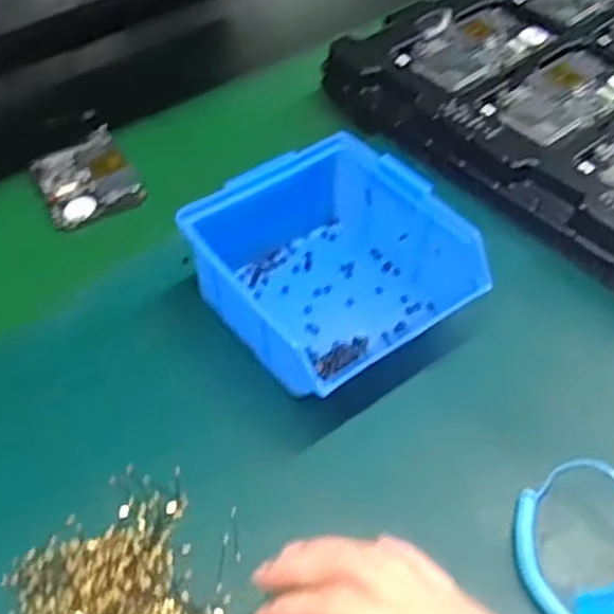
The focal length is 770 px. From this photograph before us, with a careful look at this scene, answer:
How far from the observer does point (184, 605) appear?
345 mm

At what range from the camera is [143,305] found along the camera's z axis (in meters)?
0.481

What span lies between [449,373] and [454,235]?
0.082 metres

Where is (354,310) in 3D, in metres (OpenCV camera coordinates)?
(0.028, 0.002, 0.459)

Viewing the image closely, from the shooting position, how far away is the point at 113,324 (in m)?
0.475

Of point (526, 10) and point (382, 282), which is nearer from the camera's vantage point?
point (382, 282)

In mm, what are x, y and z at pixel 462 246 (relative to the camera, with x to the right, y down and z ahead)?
(85, -34, 424)

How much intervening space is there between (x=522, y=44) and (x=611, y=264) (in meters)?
0.224

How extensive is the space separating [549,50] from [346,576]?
45.2cm

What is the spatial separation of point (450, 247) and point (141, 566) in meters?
0.232

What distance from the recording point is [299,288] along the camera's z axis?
466mm

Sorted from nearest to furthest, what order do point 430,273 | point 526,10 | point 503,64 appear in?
1. point 430,273
2. point 503,64
3. point 526,10

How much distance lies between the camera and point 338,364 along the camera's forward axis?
436 mm

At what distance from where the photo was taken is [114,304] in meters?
0.481

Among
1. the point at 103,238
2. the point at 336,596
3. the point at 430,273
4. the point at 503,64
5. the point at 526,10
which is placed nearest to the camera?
the point at 336,596

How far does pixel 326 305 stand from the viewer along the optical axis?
1.504 ft

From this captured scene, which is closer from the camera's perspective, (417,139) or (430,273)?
(430,273)

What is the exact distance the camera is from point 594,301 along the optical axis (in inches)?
17.97

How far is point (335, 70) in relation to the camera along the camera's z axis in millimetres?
586

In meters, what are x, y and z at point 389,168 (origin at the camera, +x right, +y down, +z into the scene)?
(0.048, -0.081, 0.452)

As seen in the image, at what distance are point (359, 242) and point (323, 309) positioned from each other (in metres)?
0.060

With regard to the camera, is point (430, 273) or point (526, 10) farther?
point (526, 10)

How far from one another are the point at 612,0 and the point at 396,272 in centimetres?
33.5
